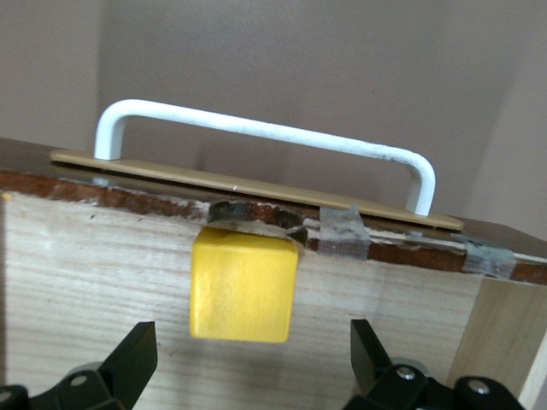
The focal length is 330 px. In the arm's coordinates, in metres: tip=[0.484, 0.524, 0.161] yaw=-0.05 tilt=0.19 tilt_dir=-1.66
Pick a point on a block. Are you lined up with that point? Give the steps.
Block: at (243, 284)
Going straight down, the gripper lands at: (253, 326)
Error right in the picture ≈ -0.003 m
Error up in the picture ≈ 0.027 m
Picture right, in the arm's axes = (cos(yaw), sin(yaw)) = (cos(-0.05), sin(-0.05)) = (0.999, -0.050)
Picture up, in the arm's axes = (-sin(yaw), cos(yaw)) = (0.050, 0.999)
Move = error right × picture right + error up × picture up = -0.003 × (0.999, -0.050) + 0.027 × (0.050, 0.999) = (-0.002, 0.027) m
Goal = tip + move = (0.484, 0.524) + (-0.002, 0.027) = (0.482, 0.551) m
Length of the move = √((-0.002)² + 0.027²) = 0.027 m
Lined up (within 0.02 m)? 0.027 ≥ 0.02, so no
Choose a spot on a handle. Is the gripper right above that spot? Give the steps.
Handle: at (267, 131)
Going straight down, the gripper lands at: (253, 326)
Error right in the picture ≈ 0.007 m
Error up in the picture ≈ 0.093 m
Picture right, in the arm's axes = (cos(yaw), sin(yaw)) = (cos(-0.05), sin(-0.05)) = (0.999, -0.050)
Picture up, in the arm's axes = (-sin(yaw), cos(yaw)) = (0.050, 0.999)
Move = error right × picture right + error up × picture up = 0.007 × (0.999, -0.050) + 0.093 × (0.050, 0.999) = (0.012, 0.093) m
Goal = tip + move = (0.484, 0.524) + (0.012, 0.093) = (0.496, 0.617) m
Length of the move = √(0.012² + 0.093²) = 0.094 m
Lined up (within 0.02 m)? 0.094 ≥ 0.02, so no
